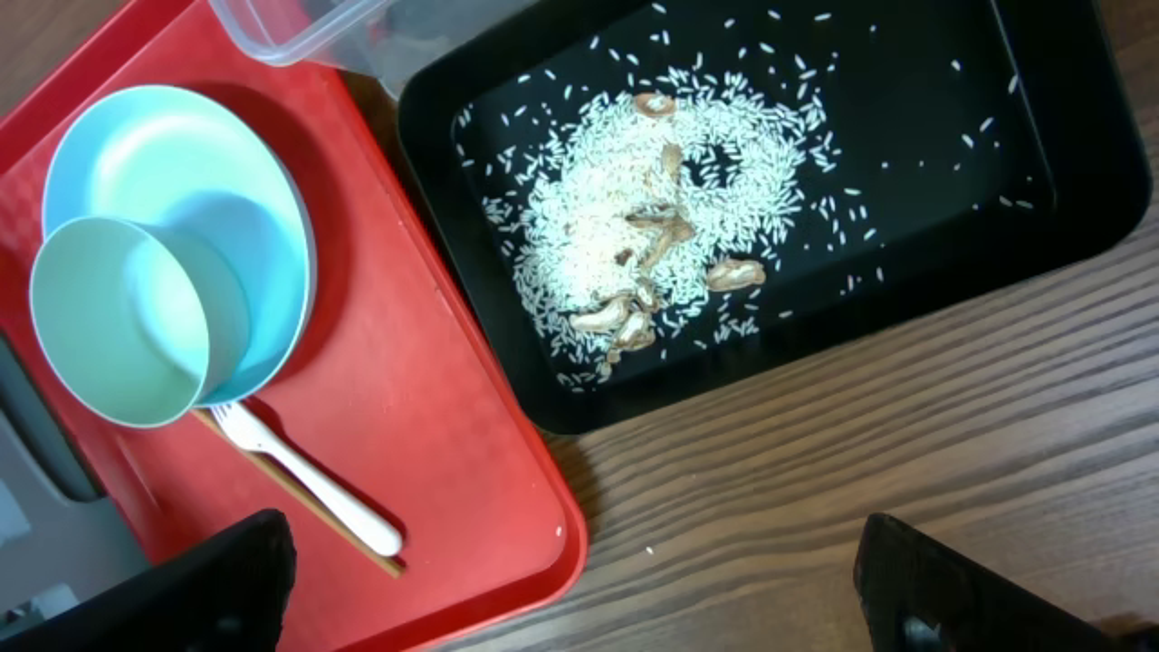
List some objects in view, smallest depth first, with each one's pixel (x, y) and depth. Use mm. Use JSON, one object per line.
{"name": "black baking tray", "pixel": [996, 143], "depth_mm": 258}
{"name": "white rice pile", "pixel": [732, 158], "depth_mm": 281}
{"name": "brown dried food piece", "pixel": [649, 104], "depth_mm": 284}
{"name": "brown dried food piece", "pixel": [670, 154], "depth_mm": 286}
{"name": "brown dried food piece", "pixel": [661, 216], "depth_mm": 290}
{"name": "brown dried food piece", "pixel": [730, 274], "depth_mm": 290}
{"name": "brown dried food piece", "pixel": [676, 230], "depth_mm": 291}
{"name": "brown dried food piece", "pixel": [647, 297], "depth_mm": 300}
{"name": "brown dried food piece", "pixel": [613, 316], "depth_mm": 305}
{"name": "brown dried food piece", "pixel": [636, 334], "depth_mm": 305}
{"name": "light blue bowl", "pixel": [174, 158], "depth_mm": 344}
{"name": "red tray", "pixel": [393, 386], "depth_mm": 347}
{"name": "white plastic fork", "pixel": [234, 421], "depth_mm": 366}
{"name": "light green cup", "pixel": [138, 323], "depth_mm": 370}
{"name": "wooden chopstick", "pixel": [274, 471], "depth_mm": 373}
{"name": "gray plastic object", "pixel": [58, 553], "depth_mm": 374}

